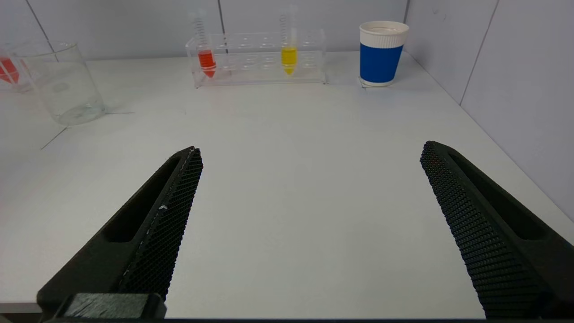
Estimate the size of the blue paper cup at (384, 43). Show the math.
True size ≈ 10.7 cm
Edge pixels: (384, 21), (384, 85)
Apparent size = 85 − 21 = 64 px
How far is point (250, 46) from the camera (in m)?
0.662
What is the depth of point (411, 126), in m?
0.399
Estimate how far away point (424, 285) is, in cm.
22.0
